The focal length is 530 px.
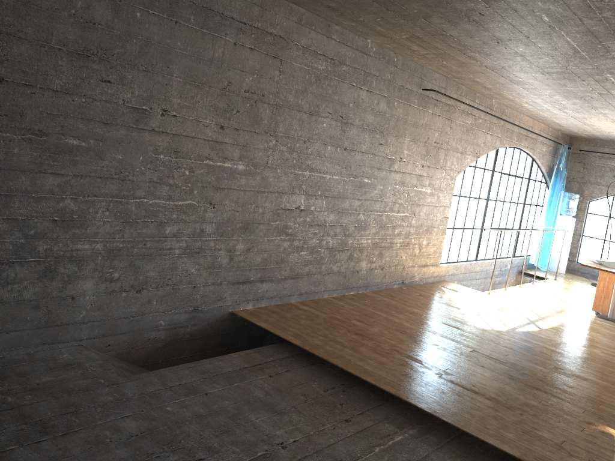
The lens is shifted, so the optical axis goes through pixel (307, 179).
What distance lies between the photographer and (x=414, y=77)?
5.71 meters

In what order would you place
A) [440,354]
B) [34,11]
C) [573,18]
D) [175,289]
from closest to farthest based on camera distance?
[34,11], [573,18], [175,289], [440,354]

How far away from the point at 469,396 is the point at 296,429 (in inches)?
50.1

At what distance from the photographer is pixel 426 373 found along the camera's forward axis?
3.69 metres

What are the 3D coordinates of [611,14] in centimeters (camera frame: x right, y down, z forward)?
(185, -100, 322)

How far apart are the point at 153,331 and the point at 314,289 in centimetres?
172

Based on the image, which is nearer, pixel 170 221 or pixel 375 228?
pixel 170 221

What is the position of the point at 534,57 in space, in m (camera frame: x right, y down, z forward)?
(1.97, -1.05, 4.60)

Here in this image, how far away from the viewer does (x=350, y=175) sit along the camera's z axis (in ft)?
16.9

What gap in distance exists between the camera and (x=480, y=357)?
166 inches

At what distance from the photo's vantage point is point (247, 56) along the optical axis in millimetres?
3980

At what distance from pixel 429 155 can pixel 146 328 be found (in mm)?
3834

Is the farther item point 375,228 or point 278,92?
point 375,228

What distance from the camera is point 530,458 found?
9.07ft

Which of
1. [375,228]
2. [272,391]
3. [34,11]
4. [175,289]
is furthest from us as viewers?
[375,228]

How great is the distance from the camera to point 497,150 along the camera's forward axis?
779cm

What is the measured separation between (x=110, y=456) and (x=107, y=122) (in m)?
1.86

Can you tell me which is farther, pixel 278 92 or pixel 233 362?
pixel 278 92

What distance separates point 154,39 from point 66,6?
0.56m

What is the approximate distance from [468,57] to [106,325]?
386 cm

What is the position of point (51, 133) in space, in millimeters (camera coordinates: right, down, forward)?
(-1458, -260, 3024)

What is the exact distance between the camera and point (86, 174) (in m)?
3.21

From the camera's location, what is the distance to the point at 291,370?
353 centimetres
